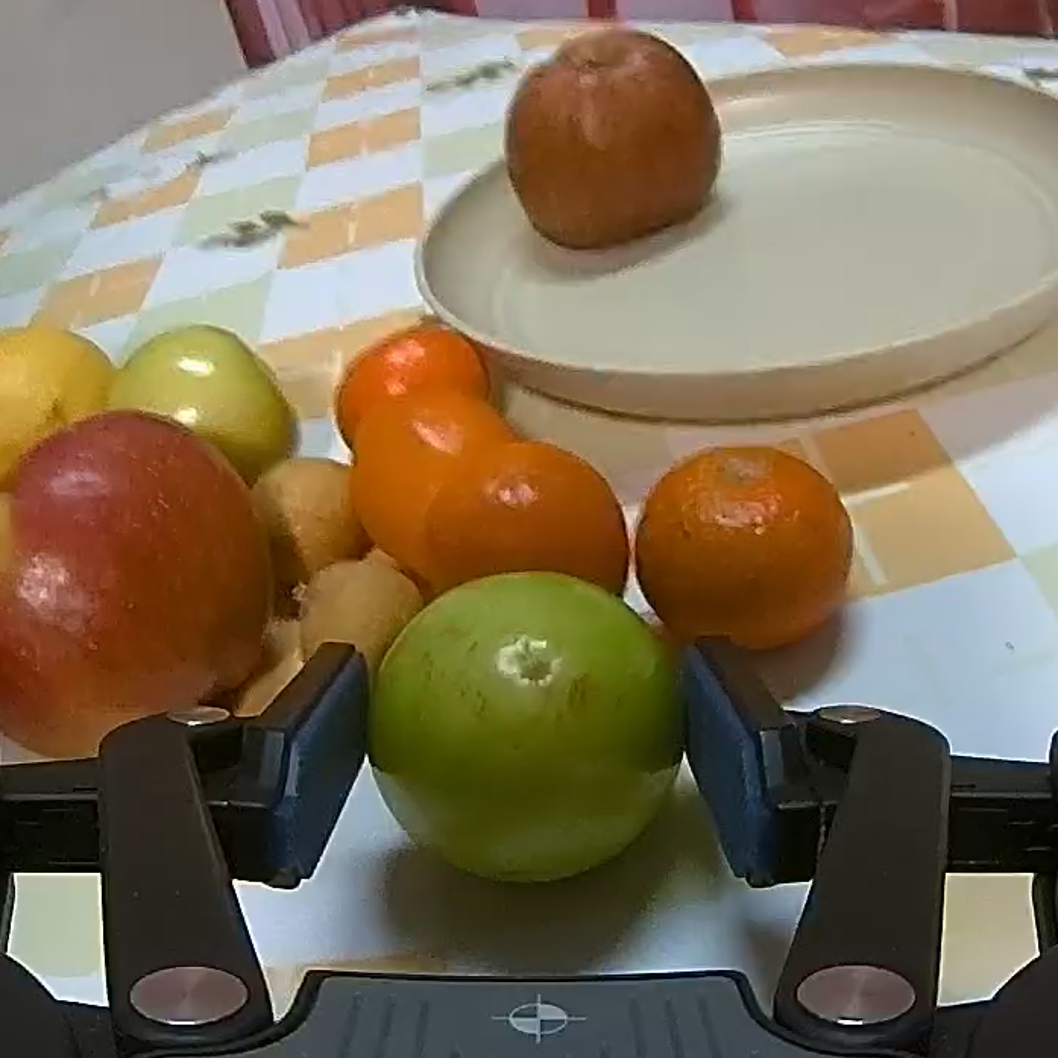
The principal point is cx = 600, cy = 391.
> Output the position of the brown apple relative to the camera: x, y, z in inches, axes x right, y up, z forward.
[1.0, 2.9, 12.3]
